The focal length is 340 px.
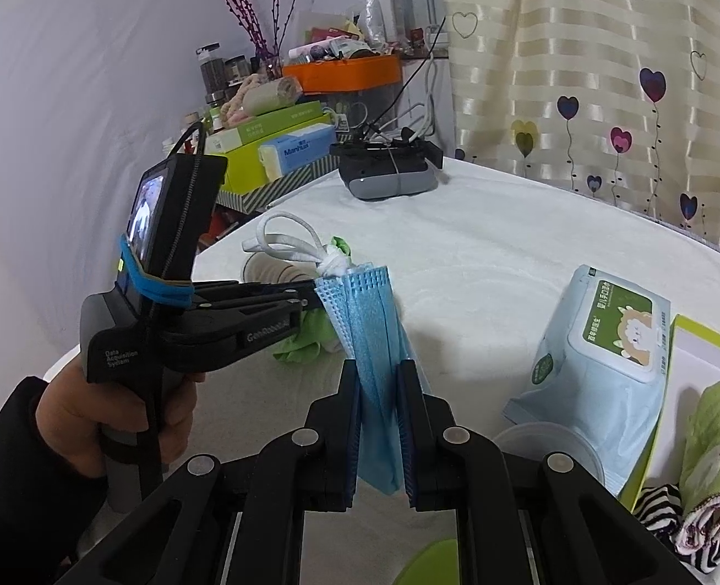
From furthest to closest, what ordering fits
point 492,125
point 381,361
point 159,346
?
point 492,125
point 159,346
point 381,361

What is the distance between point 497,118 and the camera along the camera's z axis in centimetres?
54.7

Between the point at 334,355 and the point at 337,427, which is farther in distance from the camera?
the point at 334,355

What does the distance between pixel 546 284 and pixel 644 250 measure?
17.3 centimetres

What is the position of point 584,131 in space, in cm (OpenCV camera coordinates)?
(41.2, -29.7, 47.4)

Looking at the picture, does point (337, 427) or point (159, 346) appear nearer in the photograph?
point (337, 427)

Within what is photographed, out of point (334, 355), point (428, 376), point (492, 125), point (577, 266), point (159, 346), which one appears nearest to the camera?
point (159, 346)

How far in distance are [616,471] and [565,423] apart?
4.8 centimetres

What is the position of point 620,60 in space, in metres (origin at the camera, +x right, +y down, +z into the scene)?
(0.462, -0.415, 0.359)

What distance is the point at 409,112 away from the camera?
77.8cm

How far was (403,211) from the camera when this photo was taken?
1.463 feet

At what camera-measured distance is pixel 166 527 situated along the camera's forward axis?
0.050 meters

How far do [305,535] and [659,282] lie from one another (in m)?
0.412

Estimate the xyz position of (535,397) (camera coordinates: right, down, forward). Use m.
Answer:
(0.099, 0.061, 0.168)

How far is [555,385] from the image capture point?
0.159 m

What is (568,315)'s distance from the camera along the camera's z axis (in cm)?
19.5

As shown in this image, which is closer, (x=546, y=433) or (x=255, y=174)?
(x=546, y=433)

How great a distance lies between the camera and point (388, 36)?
680mm

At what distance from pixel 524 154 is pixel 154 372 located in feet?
2.209

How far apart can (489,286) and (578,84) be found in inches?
18.37

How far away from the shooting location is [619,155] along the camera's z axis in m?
0.464

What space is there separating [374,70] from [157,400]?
30.71 inches

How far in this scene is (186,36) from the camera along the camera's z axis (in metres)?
0.767
